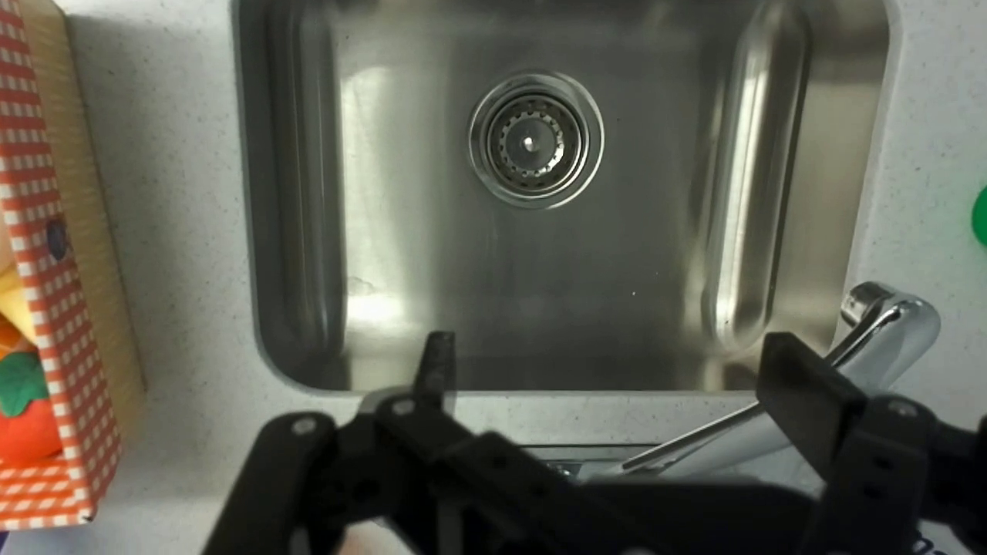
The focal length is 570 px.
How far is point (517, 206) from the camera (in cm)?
50.4
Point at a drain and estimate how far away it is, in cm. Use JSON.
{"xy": [536, 129], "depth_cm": 49.5}
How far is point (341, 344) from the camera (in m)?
0.490
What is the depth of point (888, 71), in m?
0.342
